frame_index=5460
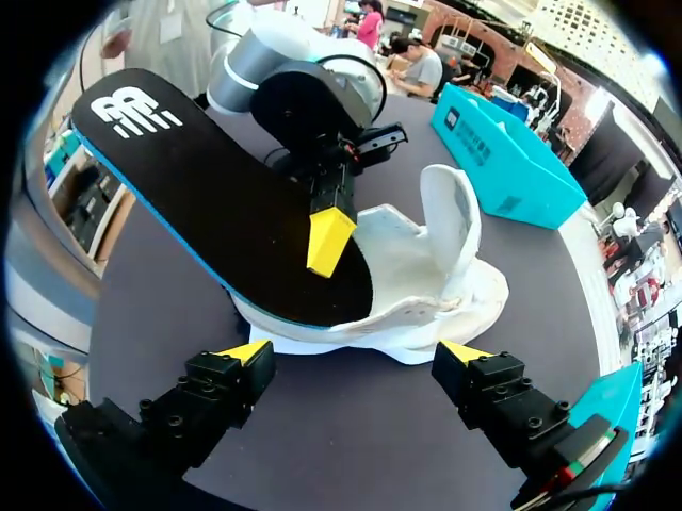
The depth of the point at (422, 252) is 171 mm.
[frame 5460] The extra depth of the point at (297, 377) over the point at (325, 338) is 49 mm.
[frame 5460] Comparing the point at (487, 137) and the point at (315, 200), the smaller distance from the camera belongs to the point at (315, 200).
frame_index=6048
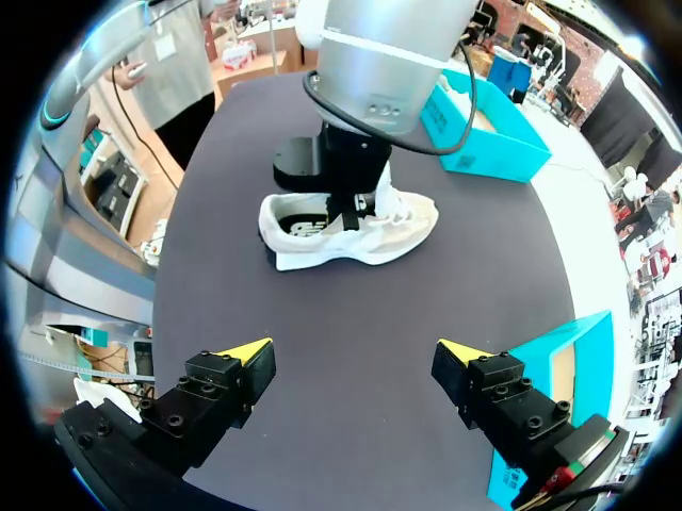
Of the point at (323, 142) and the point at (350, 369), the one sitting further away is the point at (350, 369).
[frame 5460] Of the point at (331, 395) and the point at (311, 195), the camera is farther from the point at (331, 395).
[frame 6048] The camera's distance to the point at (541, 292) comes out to 378 mm.
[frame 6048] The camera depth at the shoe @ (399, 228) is 328 mm.
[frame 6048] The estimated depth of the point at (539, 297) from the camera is 373 mm.
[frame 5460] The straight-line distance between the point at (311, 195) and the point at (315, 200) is 11 mm.
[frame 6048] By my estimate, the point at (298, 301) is 341 mm from the camera.
